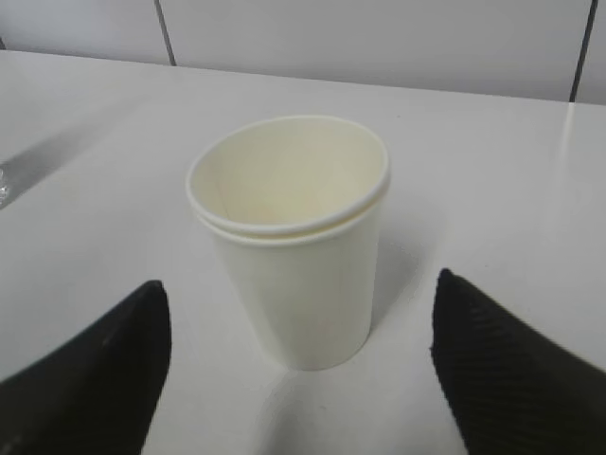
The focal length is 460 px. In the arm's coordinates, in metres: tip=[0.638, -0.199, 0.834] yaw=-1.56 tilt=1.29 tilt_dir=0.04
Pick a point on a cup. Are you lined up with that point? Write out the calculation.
Cup: pixel (291, 238)
Where the gripper would land if it went straight down: (318, 444)
Offset right in the picture: about -0.003 m
Offset up in the picture: about 0.027 m
Picture right, in the arm's axes = (cos(yaw), sin(yaw)) = (cos(-1.56), sin(-1.56)) = (0.011, -1.000)
Picture up, in the arm's axes = (-sin(yaw), cos(yaw)) = (1.000, 0.011)
Move = offset right * picture right + offset up * picture up = -0.003 * (0.011, -1.000) + 0.027 * (1.000, 0.011) = (0.027, 0.003) m
Target = tip + move = (0.638, -0.199) + (0.027, 0.003) = (0.665, -0.196) m
Length of the move = sqrt(0.027^2 + 0.003^2) = 0.027 m
Lined up (within 0.02 m)? 0.027 >= 0.02, so no
